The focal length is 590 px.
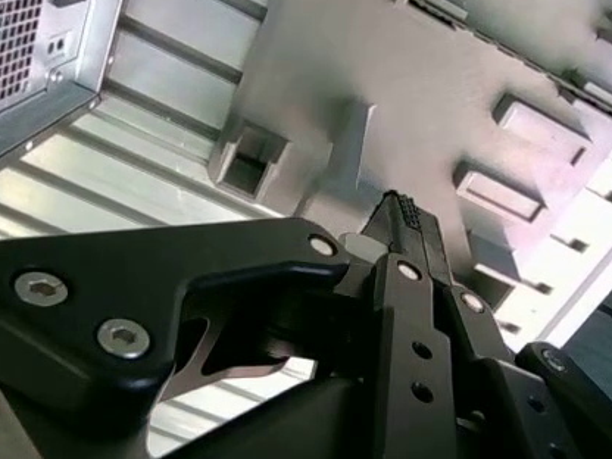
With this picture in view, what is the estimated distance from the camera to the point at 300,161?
0.370 m

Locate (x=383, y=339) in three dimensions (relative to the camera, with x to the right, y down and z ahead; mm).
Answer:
(13, 18, 94)

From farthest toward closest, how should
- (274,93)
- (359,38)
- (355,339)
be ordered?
(274,93)
(359,38)
(355,339)

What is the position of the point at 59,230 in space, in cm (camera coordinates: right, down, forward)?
(-17.2, 0.1, 42.5)

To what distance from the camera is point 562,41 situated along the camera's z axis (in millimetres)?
317

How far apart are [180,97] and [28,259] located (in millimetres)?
299

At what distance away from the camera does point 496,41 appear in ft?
1.050

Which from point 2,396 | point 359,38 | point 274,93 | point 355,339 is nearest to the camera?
point 2,396

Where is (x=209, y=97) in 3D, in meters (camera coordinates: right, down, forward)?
(-0.058, -0.079, 0.366)

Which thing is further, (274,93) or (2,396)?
(274,93)

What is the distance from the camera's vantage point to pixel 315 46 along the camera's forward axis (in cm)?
33.7

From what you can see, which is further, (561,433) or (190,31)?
(190,31)

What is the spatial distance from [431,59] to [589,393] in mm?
256

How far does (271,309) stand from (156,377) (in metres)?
0.039

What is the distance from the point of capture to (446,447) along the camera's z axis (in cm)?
7.5

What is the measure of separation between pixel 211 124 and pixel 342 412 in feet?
1.021

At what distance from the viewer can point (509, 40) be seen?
0.321 metres

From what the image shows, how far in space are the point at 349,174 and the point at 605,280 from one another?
0.788 ft

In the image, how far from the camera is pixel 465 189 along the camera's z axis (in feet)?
1.152

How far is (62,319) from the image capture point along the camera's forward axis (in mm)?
76

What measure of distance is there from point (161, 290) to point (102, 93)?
317 millimetres

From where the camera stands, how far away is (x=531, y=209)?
35.5 cm

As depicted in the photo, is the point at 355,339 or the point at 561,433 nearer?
the point at 561,433
